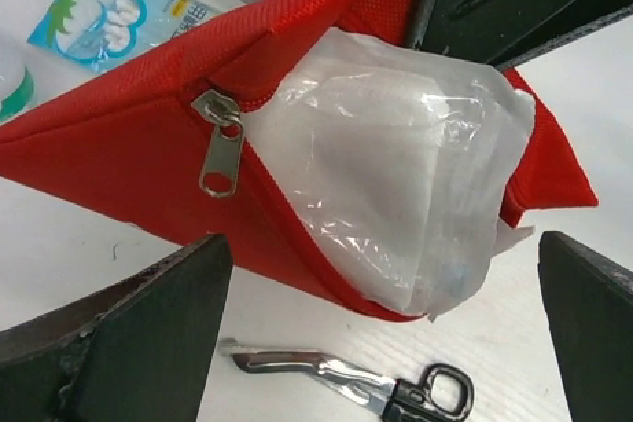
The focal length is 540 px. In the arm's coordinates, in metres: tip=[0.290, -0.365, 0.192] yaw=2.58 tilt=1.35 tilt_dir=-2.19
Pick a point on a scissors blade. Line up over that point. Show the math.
Scissors blade: pixel (364, 388)
Going straight down, the gripper lands at: (381, 244)
Offset right in the picture ≈ 0.033 m (as if seen from straight overhead; perspective puts the point's pixel left of the landing spot)
Offset up in the picture ≈ -0.022 m
Picture right, in the arm's axes = (cos(yaw), sin(yaw)) = (cos(2.58), sin(2.58)) = (-0.846, 0.533)
Picture up, in the arm's axes = (-sin(yaw), cos(yaw)) = (-0.533, -0.846)
Move = offset right · picture right + offset up · picture up = 0.033 · (-0.846, 0.533) + (-0.022) · (-0.533, -0.846) = (-0.016, 0.036) m
New position = tip + move = (0.290, -0.365) + (-0.016, 0.036) = (0.274, -0.329) m
Length of the move = √((-0.016)² + 0.036²) = 0.039 m
Lined up before the move (within 0.02 m)? 0.039 ≥ 0.02, so no
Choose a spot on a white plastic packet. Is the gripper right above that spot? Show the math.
White plastic packet: pixel (392, 147)
Going straight down, the gripper lands at: (381, 244)
Offset right in the picture ≈ -0.002 m
Offset up in the picture ≈ 0.018 m
Picture right, in the arm's axes = (cos(yaw), sin(yaw)) = (cos(2.58), sin(2.58)) = (-0.846, 0.533)
Picture up, in the arm's axes = (-sin(yaw), cos(yaw)) = (-0.533, -0.846)
Move = offset right · picture right + offset up · picture up = -0.002 · (-0.846, 0.533) + 0.018 · (-0.533, -0.846) = (-0.008, -0.016) m
New position = tip + move = (0.290, -0.365) + (-0.008, -0.016) = (0.282, -0.381) m
Length of the move = √((-0.008)² + (-0.016)²) = 0.018 m
Lined up (within 0.02 m)? 0.018 < 0.02, so yes
